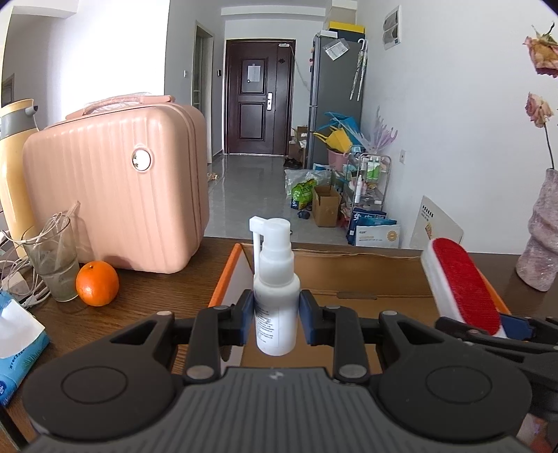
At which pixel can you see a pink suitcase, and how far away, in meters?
(115,188), 0.278 meters

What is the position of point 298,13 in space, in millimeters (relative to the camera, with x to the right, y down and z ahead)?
(334, -3487, 3060)

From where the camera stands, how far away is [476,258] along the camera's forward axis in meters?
0.44

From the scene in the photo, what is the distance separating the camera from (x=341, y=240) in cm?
197.6

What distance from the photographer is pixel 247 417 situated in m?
0.04

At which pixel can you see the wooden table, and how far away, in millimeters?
[167,289], 334 millimeters

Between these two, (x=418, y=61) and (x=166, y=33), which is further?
(x=166, y=33)

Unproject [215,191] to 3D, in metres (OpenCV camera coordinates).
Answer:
(-0.716, -0.476, 2.920)

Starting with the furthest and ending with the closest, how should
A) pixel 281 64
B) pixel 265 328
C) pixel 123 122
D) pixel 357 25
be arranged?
pixel 281 64 → pixel 357 25 → pixel 123 122 → pixel 265 328

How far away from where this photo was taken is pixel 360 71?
229.3 cm

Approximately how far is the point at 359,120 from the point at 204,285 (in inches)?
108.55

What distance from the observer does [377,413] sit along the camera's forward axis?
43 mm

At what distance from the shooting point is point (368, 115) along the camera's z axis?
2290 millimetres

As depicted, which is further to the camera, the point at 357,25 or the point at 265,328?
the point at 357,25

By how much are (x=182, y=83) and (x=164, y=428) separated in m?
3.14

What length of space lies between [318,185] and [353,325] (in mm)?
2529

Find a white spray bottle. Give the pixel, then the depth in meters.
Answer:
[276,293], 0.128 meters

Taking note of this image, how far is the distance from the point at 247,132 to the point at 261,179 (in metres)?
1.50

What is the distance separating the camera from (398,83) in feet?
5.01

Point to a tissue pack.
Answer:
[17,345]

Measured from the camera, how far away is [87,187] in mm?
275

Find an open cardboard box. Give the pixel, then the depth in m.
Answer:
(366, 270), 0.324 m

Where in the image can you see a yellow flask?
(14, 167)
